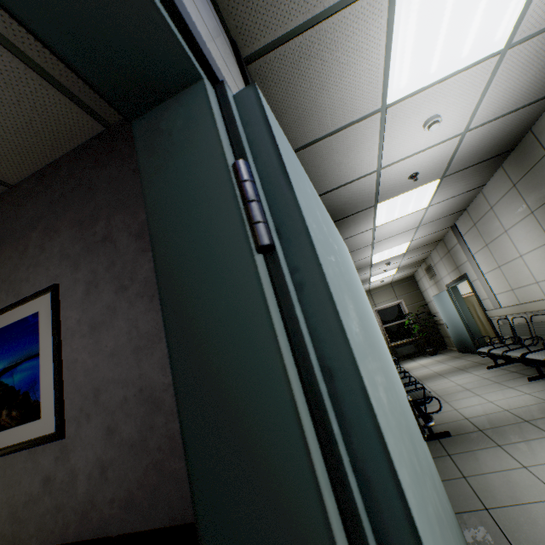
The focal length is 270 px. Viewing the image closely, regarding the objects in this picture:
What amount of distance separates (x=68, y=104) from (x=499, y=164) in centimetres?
545

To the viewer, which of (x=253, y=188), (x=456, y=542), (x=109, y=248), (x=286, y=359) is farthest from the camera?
(x=109, y=248)

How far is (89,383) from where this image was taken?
1499 millimetres

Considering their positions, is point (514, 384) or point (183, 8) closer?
point (183, 8)

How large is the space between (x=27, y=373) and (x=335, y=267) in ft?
6.58

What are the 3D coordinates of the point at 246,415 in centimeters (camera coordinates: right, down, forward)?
(-4, 22, 41)

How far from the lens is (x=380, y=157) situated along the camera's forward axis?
3186 millimetres

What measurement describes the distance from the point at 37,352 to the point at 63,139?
1442mm

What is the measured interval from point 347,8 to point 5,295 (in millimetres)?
2910

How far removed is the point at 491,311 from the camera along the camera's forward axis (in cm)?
626

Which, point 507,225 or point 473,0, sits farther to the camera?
point 507,225

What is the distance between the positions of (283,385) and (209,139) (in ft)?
1.58

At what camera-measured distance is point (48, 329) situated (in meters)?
1.67

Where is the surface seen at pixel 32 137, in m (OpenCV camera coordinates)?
(-1.62, -0.91, 1.84)

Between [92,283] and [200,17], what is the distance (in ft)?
4.78

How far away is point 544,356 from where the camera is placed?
3.92m

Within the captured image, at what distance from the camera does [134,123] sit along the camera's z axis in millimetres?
634

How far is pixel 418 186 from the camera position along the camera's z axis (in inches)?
163

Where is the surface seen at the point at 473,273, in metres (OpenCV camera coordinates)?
(4.83, 0.03, 6.54)

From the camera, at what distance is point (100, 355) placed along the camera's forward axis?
1.52 meters

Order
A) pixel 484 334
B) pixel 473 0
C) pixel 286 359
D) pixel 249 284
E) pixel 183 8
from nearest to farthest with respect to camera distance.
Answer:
pixel 286 359 → pixel 249 284 → pixel 183 8 → pixel 473 0 → pixel 484 334

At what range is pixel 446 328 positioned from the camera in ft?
31.1

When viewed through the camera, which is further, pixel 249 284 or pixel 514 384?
pixel 514 384
